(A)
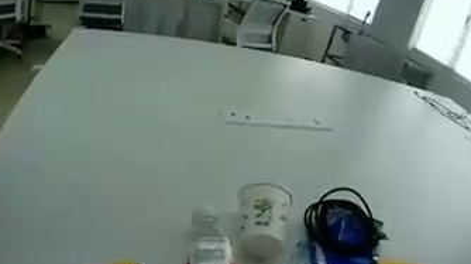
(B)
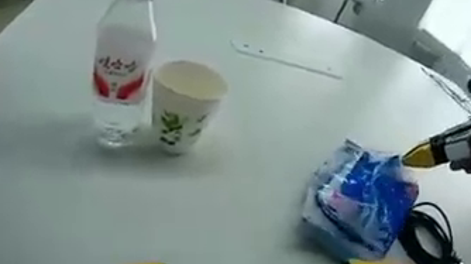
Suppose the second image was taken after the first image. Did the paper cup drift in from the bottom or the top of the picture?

the bottom

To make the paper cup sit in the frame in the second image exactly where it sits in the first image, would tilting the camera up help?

yes

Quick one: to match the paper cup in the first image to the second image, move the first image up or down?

up

